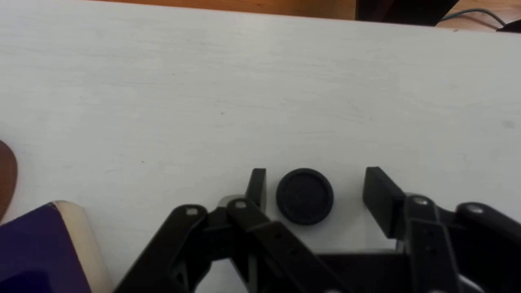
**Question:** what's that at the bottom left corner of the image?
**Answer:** dark blue/purple block-like object with a cream edge

**Question:** Am I right that the dark blue circle at x=304, y=196 is wider than 0.62 inches? (Y/N)
**Answer:** Y.

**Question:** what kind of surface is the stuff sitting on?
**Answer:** A white tabletop with faint streaks and marks.

**Question:** For this image, determine the depth of the dark blue circle at x=304, y=196. Report lengths in inches. A rough figure will do. Number only.
**Answer:** 6

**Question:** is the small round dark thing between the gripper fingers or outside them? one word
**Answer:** Between

